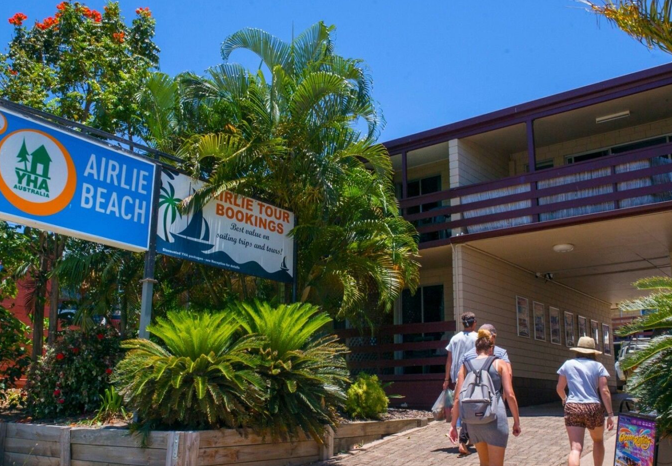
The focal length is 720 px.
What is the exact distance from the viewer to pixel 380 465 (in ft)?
29.9

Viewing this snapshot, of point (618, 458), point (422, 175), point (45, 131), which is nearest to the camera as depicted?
point (618, 458)

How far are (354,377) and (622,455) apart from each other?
8.76 m

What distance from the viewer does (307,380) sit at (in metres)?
9.00

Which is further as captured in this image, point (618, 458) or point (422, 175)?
point (422, 175)

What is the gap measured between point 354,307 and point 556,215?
4.63 metres

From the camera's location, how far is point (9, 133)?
26.5 ft

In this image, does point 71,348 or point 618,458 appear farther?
point 71,348

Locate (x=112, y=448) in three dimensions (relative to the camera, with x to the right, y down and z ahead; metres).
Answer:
(-2.63, 2.54, 8.39)

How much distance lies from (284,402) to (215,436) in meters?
1.09

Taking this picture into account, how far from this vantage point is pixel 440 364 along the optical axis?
15075mm

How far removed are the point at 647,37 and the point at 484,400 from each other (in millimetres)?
4054

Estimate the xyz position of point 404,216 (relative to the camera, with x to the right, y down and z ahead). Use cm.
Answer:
(160, -37, 1666)

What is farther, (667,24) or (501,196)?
(501,196)

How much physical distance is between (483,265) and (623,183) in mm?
3831

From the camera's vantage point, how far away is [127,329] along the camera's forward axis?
13190 mm

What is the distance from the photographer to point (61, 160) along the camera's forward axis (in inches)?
337

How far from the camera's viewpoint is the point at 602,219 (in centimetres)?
1368

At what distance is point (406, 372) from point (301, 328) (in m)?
6.99

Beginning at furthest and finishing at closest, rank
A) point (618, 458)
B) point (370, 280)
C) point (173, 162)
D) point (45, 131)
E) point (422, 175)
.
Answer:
1. point (422, 175)
2. point (370, 280)
3. point (173, 162)
4. point (45, 131)
5. point (618, 458)

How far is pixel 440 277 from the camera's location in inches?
704

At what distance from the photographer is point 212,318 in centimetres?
870

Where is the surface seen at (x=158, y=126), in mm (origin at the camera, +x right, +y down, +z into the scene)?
(-2853, -1705, 11569)
